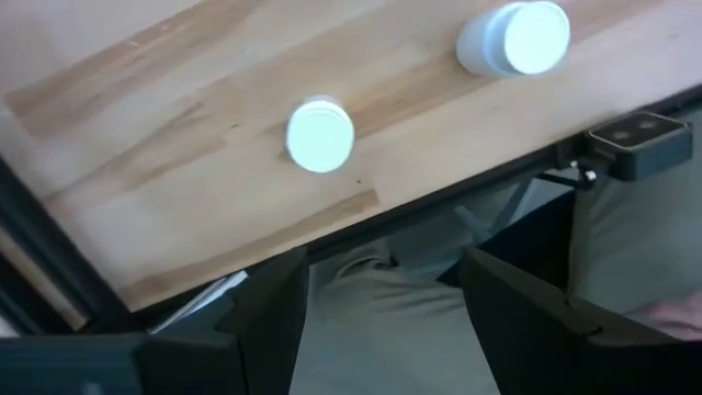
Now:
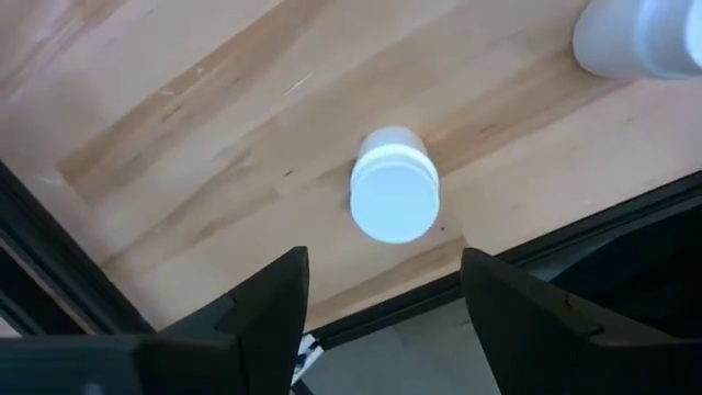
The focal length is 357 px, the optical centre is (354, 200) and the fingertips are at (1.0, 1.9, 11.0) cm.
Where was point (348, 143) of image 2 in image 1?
[286, 105]
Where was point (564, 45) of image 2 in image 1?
[451, 49]
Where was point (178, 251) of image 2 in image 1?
[126, 190]
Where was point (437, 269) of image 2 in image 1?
[353, 215]
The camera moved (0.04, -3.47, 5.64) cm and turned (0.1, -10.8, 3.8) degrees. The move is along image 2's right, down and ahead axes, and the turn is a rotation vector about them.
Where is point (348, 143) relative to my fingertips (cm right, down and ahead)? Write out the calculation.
Same point in image 1: (286, 105)
Lens distortion: small
Without the rotation = (286, 105) rotated by (-0.1, 10.8, -3.8) degrees = (348, 110)
Shift in y = 110 - 143 = -33 px
Pixels from centre = 110 - 200 = -90 px
Depth = (focal length * move down - pixels from centre * move ahead) / shift = (357 * (-3.47) - (-90) * 5.64) / (-33) = (-1238.79 - (-507.6)) / (-33) = -731.19 / (-33) = 22.2 cm
Right of the camera = (x - centre x) * depth / focal length = (348 - 354) * 22.2 / 357 = -0.4 cm
Down from the camera = (y - centre y) * depth / focal length = (143 - 200) * 22.2 / 357 = -3.5 cm
Offset = (right, down, depth) - fingertips = (-0.4, -3.5, 22.2) - (1.0, 1.9, 11.0) = (-1.4, -5.4, 11.2) cm
Between the fingers? no
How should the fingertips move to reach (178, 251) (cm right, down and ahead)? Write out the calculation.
Same point in image 1: (126, 190)
Lens distortion: small
Without the rotation = (126, 190) rotated by (-0.1, 10.8, -3.8) degrees = (211, 203)
Shift in y = 203 - 251 = -48 px
Pixels from centre = 203 - 200 = 3 px
Depth = (focal length * move down - pixels from centre * move ahead) / shift = (357 * (-3.47) - 3 * 5.64) / (-48) = (-1238.79 - 16.92) / (-48) = -1255.71 / (-48) = 26.2 cm
Right of the camera = (x - centre x) * depth / focal length = (178 - 354) * 26.2 / 357 = -12.9 cm
Down from the camera = (y - centre y) * depth / focal length = (251 - 200) * 26.2 / 357 = 3.7 cm
Offset = (right, down, depth) - fingertips = (-12.9, 3.7, 26.2) - (1.0, 1.9, 11.0) = (-13.9, 1.8, 15.2) cm
Between the fingers? no
